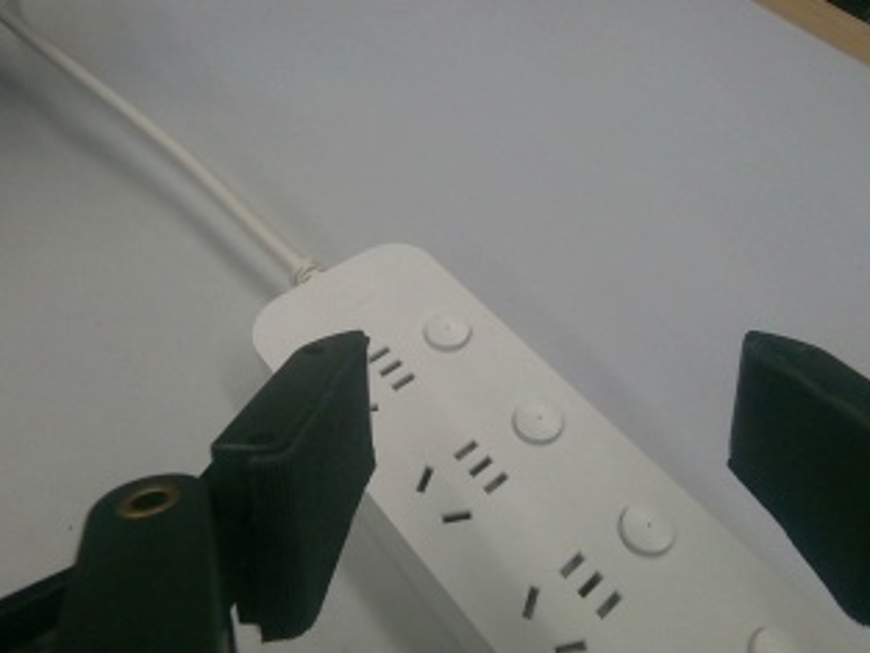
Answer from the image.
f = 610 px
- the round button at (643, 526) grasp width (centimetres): 1.4
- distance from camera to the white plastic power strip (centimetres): 15.3
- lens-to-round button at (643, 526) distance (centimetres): 15.8
